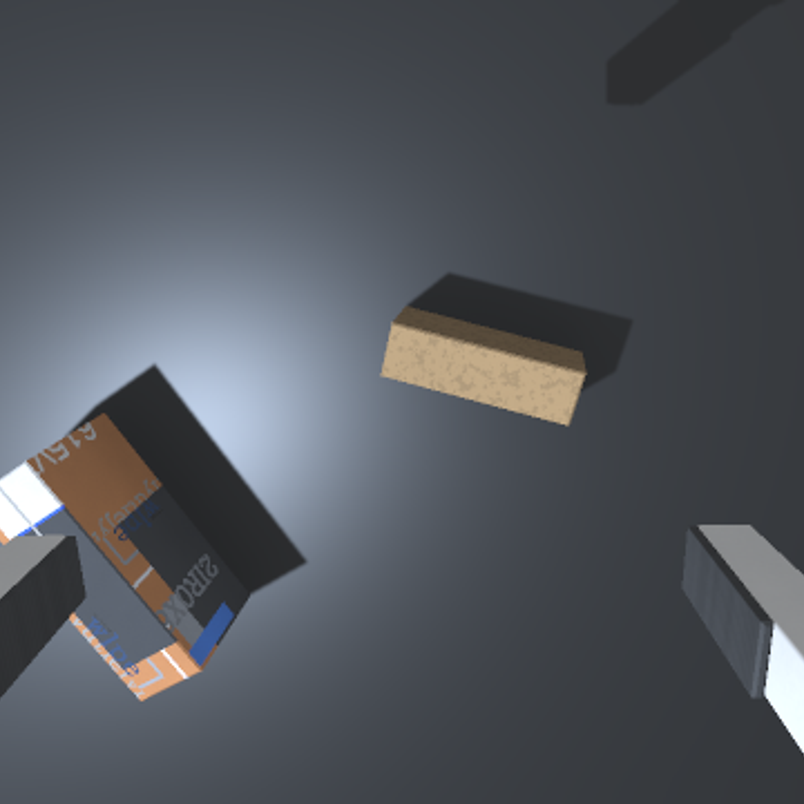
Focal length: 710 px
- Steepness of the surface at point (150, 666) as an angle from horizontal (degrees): 0
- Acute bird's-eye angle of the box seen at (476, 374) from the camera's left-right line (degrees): 12
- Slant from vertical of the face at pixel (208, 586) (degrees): 0
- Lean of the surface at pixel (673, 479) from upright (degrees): 90
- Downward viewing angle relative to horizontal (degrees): 68
